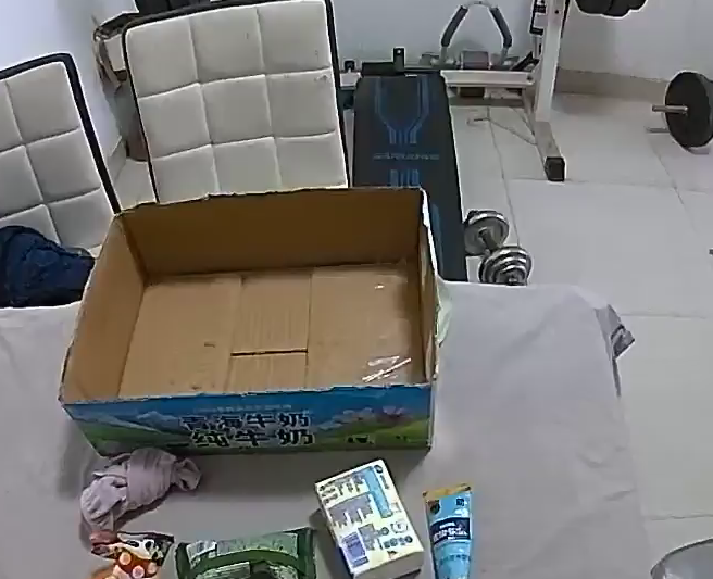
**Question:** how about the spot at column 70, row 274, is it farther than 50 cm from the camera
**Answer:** yep

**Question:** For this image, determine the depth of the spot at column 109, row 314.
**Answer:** The depth is 67.9 cm.

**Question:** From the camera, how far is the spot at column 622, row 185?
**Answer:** That's 199.4 cm.

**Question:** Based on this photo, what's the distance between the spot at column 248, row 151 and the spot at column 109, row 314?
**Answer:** Roughly 71.1 cm.

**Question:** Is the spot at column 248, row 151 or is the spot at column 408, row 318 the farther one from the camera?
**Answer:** The spot at column 248, row 151.

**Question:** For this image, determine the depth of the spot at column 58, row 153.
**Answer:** The spot at column 58, row 153 sits about 119.1 cm away.

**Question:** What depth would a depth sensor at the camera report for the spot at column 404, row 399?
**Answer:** 54.6 cm or so.

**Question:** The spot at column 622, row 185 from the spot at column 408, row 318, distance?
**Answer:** Close to 155.1 cm.

